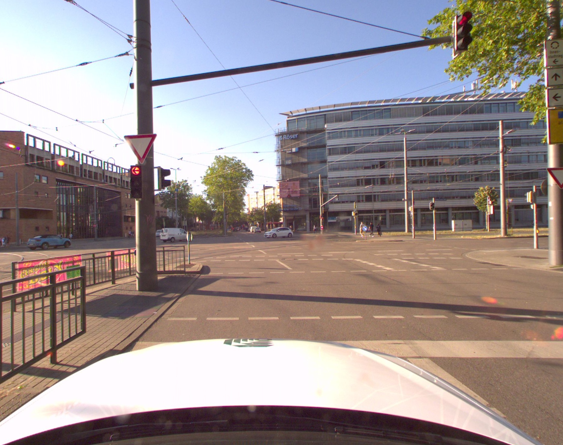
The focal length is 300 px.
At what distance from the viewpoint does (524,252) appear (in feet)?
52.2

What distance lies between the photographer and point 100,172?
70534mm

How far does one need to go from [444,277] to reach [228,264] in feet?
24.8

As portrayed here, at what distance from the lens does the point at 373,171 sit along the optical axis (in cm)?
6151

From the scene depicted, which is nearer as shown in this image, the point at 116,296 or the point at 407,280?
the point at 116,296

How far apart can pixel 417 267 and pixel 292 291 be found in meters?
6.32

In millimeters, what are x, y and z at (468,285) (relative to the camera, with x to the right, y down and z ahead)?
(4662, 1584, 8200)

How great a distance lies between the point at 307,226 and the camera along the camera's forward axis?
63.8 metres

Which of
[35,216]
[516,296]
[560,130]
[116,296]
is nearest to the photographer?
[116,296]

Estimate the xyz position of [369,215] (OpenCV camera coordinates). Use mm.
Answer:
(17302, -1434, 62776)

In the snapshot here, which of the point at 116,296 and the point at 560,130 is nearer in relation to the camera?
the point at 116,296

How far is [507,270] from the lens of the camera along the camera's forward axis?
1067 centimetres

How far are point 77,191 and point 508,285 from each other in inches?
2848

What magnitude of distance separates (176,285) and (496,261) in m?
13.0

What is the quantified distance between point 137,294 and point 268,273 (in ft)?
14.6

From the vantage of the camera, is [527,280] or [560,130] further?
[560,130]

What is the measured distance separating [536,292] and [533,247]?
14.5m

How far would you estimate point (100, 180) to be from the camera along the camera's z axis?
70.7 m

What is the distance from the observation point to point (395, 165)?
203ft

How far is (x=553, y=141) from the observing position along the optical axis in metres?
11.4

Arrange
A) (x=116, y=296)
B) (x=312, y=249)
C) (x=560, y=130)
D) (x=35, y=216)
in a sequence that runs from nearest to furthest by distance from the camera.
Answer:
(x=116, y=296) → (x=560, y=130) → (x=312, y=249) → (x=35, y=216)

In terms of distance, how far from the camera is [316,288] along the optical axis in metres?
7.53

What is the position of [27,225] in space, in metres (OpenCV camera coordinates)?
(-46.59, 0.53, 48.51)
